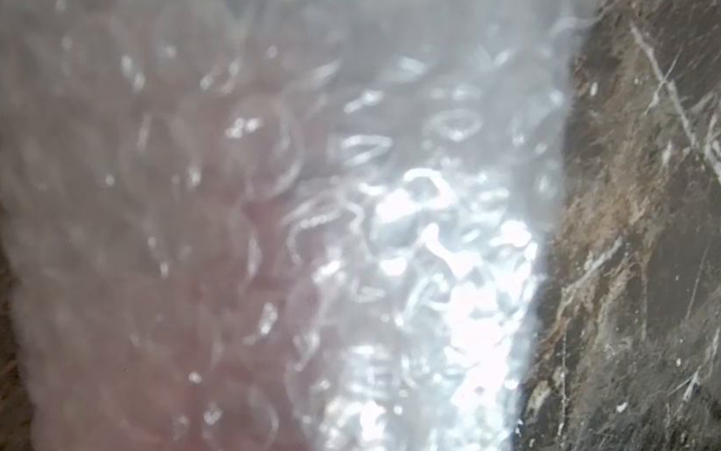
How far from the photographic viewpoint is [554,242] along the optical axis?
0.219 meters

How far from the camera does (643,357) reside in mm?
293

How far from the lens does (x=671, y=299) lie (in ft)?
0.992

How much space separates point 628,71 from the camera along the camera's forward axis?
23.4 centimetres

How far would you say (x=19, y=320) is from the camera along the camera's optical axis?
9.1 cm

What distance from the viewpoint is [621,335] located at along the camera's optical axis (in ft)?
0.892

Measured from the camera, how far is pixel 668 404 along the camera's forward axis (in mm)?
328

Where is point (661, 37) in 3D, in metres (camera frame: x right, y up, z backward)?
(0.105, 0.062, -0.246)

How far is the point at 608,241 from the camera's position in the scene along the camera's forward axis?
0.247 meters

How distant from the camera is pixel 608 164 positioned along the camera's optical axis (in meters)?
0.236
